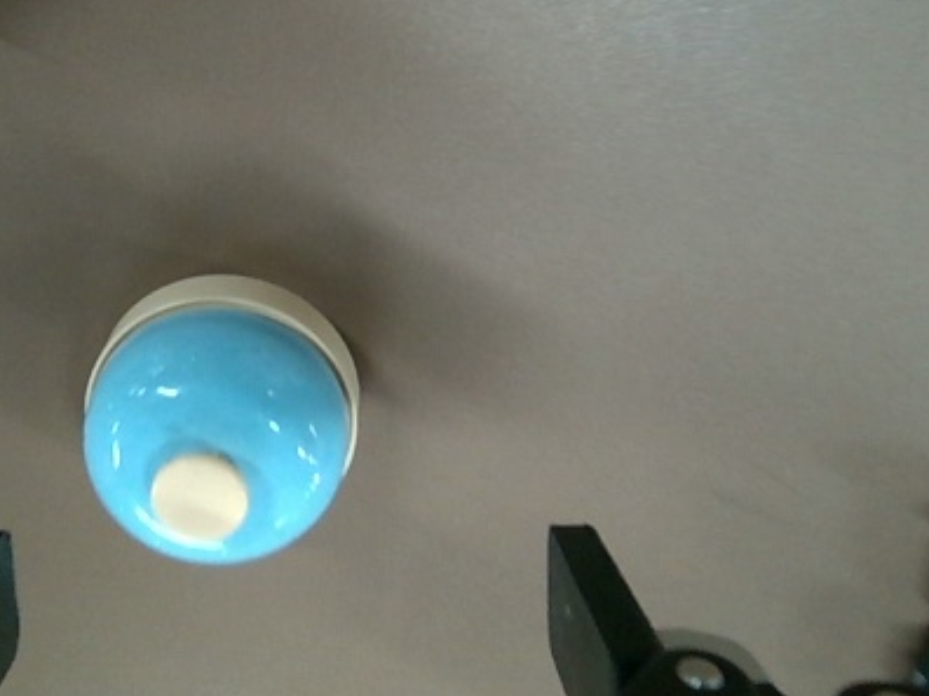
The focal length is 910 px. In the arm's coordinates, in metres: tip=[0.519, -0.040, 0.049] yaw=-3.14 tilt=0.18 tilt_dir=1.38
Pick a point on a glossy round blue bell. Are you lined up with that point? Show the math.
Glossy round blue bell: at (224, 380)
Where the gripper would land: (289, 480)
Error right in the image ~ -0.013 m
Error up in the image ~ 0.019 m
Image right, in the arm's axes = (cos(yaw), sin(yaw)) = (cos(-3.14), sin(-3.14)) = (-1.000, -0.002)
Image up, in the arm's axes = (-sin(yaw), cos(yaw)) = (0.002, -1.000)
Move = error right * image right + error up * image up = -0.013 * (-1.000, -0.002) + 0.019 * (0.002, -1.000) = (0.013, -0.019) m
New position = tip + move = (0.519, -0.040) + (0.013, -0.019) = (0.532, -0.059) m
Distance to move = sqrt(0.013**2 + (-0.019)**2) = 0.023 m
Lined up (within 0.02 m)? 0.023 >= 0.02, so no
